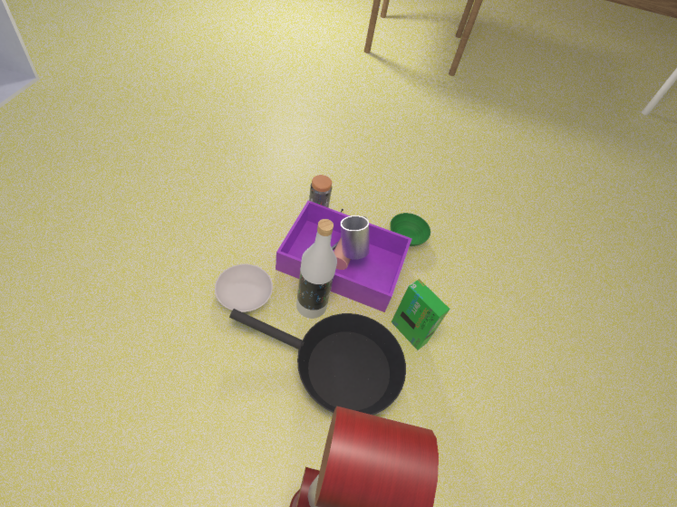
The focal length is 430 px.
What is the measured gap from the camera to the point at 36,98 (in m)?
1.394

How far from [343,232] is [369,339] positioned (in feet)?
0.869

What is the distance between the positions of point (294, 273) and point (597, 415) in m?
0.785

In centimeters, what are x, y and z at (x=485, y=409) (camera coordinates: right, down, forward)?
(32.8, 34.9, 96.6)

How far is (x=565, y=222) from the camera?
138.6cm

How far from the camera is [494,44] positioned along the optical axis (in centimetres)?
210.4

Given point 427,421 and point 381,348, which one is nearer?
point 427,421

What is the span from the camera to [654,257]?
1.344 meters

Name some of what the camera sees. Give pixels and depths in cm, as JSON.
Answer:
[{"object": "box", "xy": [419, 314], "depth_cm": 95.9}, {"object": "pan", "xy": [344, 361], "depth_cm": 98.5}, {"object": "bottle", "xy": [316, 273], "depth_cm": 89.8}, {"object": "bowl", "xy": [243, 287], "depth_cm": 106.6}]

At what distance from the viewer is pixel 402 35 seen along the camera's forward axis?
202.7cm

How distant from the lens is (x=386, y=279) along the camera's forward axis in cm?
114.4

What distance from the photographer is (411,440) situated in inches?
11.61

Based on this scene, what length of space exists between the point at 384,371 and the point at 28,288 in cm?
83.7

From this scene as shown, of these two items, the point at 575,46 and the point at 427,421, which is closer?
the point at 427,421

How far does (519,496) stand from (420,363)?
0.321 m

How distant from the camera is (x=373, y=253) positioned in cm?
119.1

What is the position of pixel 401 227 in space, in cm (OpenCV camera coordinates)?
(18.6, -7.5, 126.3)
